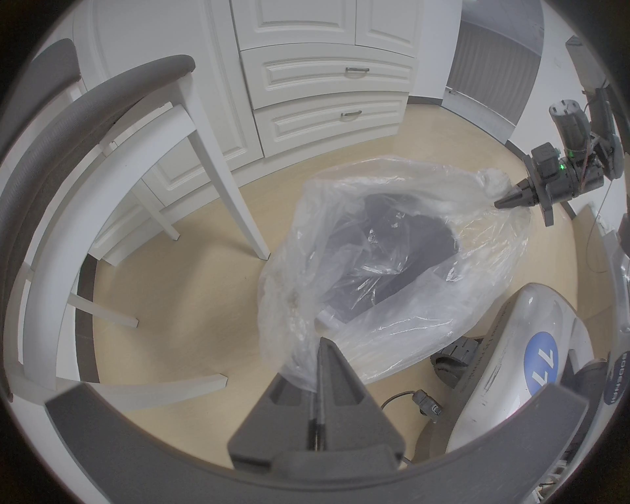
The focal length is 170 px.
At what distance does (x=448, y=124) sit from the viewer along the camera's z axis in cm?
103.3

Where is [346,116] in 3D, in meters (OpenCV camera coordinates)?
(0.134, -0.564, 0.583)

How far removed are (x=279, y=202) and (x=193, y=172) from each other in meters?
0.312

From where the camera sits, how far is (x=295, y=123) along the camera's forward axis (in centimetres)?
51.3

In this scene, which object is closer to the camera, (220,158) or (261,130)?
(220,158)

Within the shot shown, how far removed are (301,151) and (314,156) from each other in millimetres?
80

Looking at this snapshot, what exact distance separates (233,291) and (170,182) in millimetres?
416

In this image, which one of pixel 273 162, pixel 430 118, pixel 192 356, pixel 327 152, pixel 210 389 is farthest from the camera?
pixel 430 118

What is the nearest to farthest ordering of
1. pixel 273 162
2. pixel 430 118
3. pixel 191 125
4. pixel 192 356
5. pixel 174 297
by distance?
pixel 191 125 → pixel 192 356 → pixel 174 297 → pixel 273 162 → pixel 430 118

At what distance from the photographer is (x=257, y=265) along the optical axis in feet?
1.457

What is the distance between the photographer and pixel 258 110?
0.413 metres

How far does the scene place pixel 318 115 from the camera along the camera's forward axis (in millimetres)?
525

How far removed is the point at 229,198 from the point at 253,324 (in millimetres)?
281

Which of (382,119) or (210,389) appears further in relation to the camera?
(382,119)

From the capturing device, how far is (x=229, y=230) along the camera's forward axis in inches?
20.01

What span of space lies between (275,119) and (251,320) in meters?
0.609

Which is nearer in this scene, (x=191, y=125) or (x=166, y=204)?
(x=191, y=125)

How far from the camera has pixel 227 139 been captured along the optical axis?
1.441ft

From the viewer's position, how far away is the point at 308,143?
62.0 cm

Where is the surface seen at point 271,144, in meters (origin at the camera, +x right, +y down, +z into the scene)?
(-0.155, -0.384, 0.535)

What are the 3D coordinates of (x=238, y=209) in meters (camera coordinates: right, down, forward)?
(-0.136, -0.076, 0.282)

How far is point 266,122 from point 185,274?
54.4 cm

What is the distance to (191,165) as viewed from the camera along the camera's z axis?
43.0 cm
